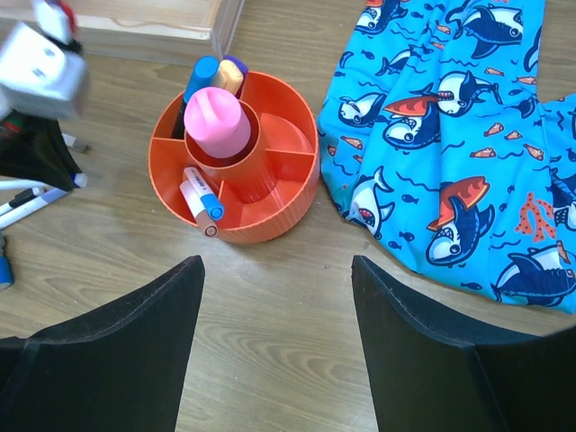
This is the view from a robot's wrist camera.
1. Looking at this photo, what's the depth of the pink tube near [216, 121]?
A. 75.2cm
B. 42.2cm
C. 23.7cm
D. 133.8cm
C
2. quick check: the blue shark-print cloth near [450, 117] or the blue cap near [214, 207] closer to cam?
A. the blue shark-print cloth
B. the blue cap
B
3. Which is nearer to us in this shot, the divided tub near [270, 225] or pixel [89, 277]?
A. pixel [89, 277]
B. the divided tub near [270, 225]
B
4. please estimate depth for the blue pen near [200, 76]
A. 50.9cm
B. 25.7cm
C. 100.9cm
B
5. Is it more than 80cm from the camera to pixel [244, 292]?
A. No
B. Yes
A
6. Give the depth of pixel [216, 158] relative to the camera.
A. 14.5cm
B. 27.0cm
B
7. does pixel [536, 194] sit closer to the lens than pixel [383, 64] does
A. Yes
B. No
A
